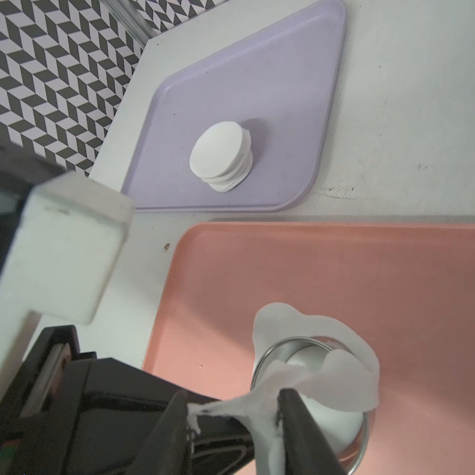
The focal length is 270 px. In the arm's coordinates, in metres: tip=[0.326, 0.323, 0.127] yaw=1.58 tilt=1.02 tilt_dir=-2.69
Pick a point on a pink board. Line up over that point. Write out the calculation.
Pink board: at (458, 299)
Where the gripper would land: (252, 396)
Offset right in the picture ≈ 0.084 m
Offset up in the picture ≈ 0.044 m
Picture right, in the arm's axes = (cos(yaw), sin(yaw)) = (cos(1.58), sin(1.58)) = (-0.009, 1.000)
Picture up, in the arm's axes = (-sin(yaw), cos(yaw)) = (-1.000, -0.009)
Move = offset right × picture right + offset up × picture up = 0.084 × (-0.009, 1.000) + 0.044 × (-1.000, -0.009) = (-0.045, 0.084) m
Target = tip + move = (0.326, 0.323) + (-0.045, 0.084) = (0.281, 0.407) m
Length of the move = √((-0.045)² + 0.084²) = 0.095 m
Lined up already (within 0.02 m)? 0.095 ≥ 0.02, so no
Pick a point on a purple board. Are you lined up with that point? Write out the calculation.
Purple board: at (265, 83)
Where the gripper would land: (252, 396)
Offset right in the picture ≈ -0.013 m (measured parallel to the ground, though from here the point appears right of the landing spot)
Offset up in the picture ≈ 0.284 m
Picture right, in the arm's axes = (cos(yaw), sin(yaw)) = (cos(1.58), sin(1.58)) = (-0.009, 1.000)
Picture up, in the arm's axes = (-sin(yaw), cos(yaw)) = (-1.000, -0.009)
Move = offset right × picture right + offset up × picture up = -0.013 × (-0.009, 1.000) + 0.284 × (-1.000, -0.009) = (-0.284, -0.016) m
Target = tip + move = (0.326, 0.323) + (-0.284, -0.016) = (0.042, 0.307) m
Length of the move = √((-0.284)² + (-0.016)²) = 0.284 m
Lined up (within 0.02 m)? 0.284 ≥ 0.02, so no
